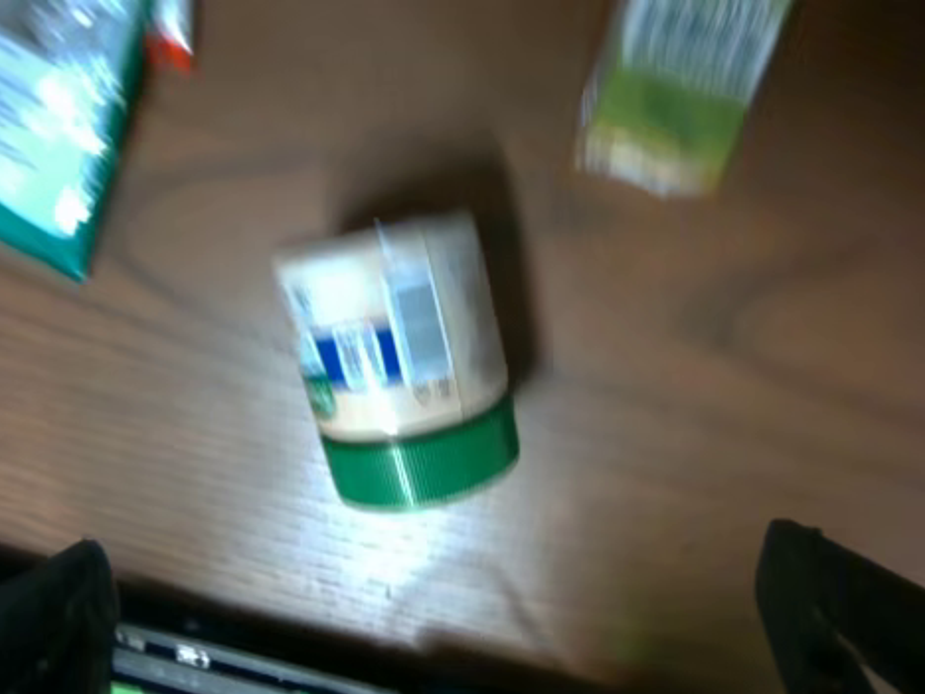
Q: Quick one: lateral offset from the jaws to the green-lidded jar at column 390, row 299, in cm?
A: Left: 0.9 cm.
Q: Given the gripper's current pointing direction, how far ahead of the fingertips is the green-lidded jar at column 390, row 299?
A. 9.9 cm
B. 7.0 cm
A: A
